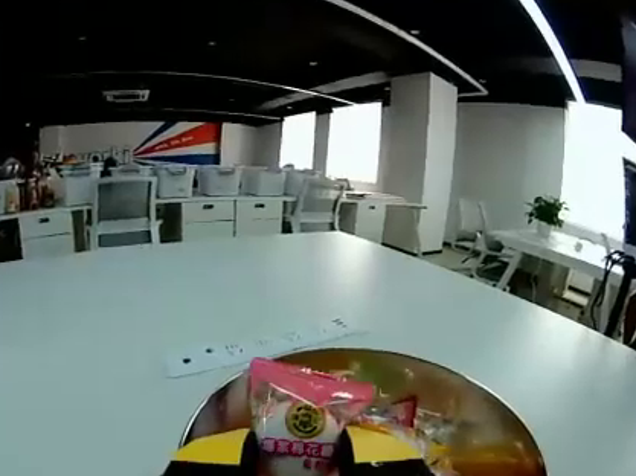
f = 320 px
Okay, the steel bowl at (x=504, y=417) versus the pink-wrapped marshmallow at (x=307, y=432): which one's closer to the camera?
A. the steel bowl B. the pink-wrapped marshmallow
B.
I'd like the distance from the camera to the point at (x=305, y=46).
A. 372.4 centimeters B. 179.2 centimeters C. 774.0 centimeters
A.
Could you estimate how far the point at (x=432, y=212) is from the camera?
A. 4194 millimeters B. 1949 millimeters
A.
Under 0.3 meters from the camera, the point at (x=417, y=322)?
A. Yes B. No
B.
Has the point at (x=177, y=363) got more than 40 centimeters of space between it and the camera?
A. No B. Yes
A.
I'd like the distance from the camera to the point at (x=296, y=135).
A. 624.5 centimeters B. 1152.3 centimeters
A.
